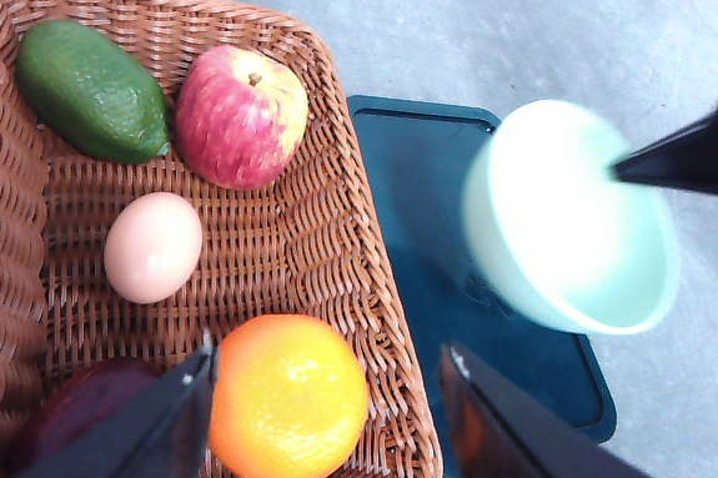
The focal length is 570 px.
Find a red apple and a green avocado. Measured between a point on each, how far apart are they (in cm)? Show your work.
Red apple: at (241, 104), depth ≈ 28.7 cm
Green avocado: at (84, 85), depth ≈ 27.5 cm
Gap in the image plane ≈ 7.4 cm
Depth gap = 28.7 - 27.5 = 1.2 cm
Total distance = √(gap in the image plane² + depth gap²) = √(7.4² + 1.2²) = 7.5 cm
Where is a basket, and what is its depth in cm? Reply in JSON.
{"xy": [31, 312], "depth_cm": 25.9}
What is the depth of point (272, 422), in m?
0.237
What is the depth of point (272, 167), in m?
0.314
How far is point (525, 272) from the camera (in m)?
0.288
